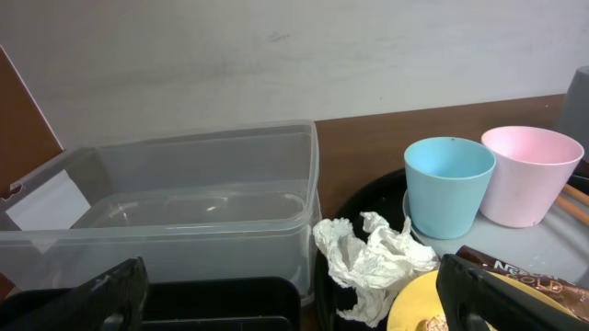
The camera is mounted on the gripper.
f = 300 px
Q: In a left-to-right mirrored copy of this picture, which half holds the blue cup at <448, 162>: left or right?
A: left
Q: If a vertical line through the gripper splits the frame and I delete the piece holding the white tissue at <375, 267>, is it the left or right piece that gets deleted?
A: right
